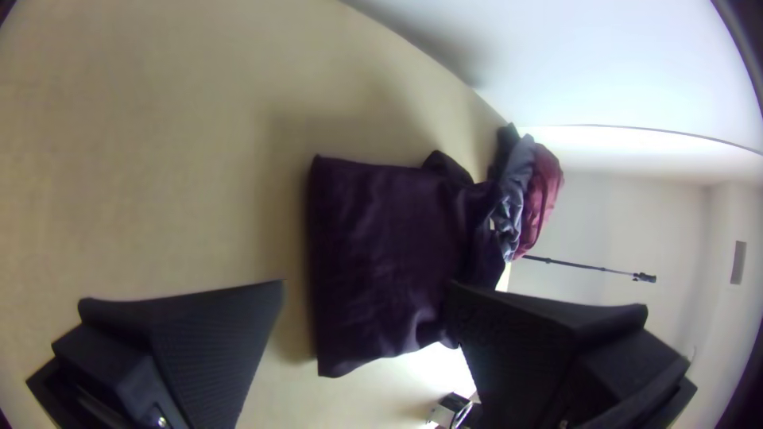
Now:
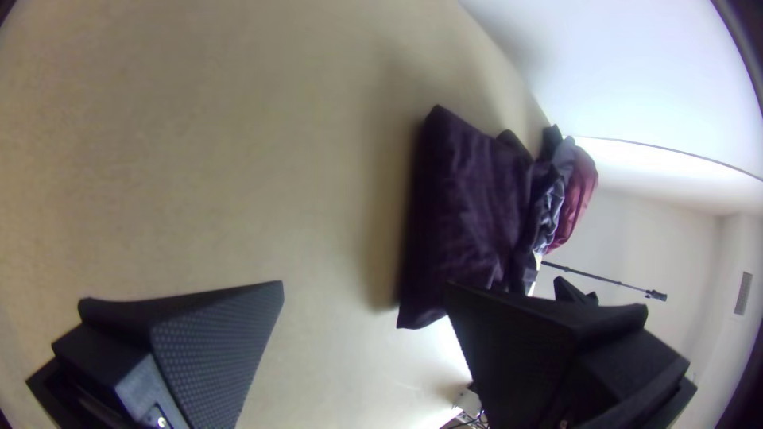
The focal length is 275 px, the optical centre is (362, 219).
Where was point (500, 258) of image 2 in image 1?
[428, 300]
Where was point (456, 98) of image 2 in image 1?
[363, 130]
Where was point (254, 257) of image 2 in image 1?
hidden
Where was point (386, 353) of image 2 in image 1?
[321, 395]
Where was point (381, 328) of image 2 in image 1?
[306, 376]
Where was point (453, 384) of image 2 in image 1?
[418, 403]
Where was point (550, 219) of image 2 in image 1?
[511, 226]
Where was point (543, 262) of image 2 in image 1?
[522, 256]
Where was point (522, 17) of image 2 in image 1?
[458, 11]
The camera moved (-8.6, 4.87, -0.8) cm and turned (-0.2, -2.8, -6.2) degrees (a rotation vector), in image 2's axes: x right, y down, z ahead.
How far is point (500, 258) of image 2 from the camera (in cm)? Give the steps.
Match in image 1: (428, 300)
Lens distortion: too large to triangulate
Estimated depth ≈ 29.5 cm
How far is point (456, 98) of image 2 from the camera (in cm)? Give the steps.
Match in image 1: (363, 130)
Lens distortion: too large to triangulate
Estimated depth ≈ 28.8 cm
